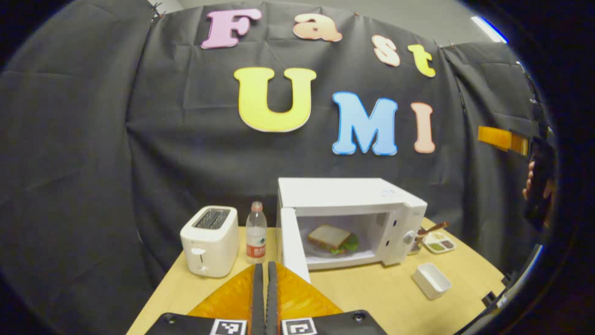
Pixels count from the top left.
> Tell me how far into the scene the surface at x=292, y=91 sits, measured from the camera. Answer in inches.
31.6 inches
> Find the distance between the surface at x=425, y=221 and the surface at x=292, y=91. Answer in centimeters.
103.7 centimeters
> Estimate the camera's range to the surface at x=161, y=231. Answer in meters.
0.730 meters
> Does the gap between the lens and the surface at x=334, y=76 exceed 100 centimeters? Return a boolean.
False
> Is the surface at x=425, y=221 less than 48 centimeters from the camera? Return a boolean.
False
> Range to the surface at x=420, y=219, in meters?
0.510 meters
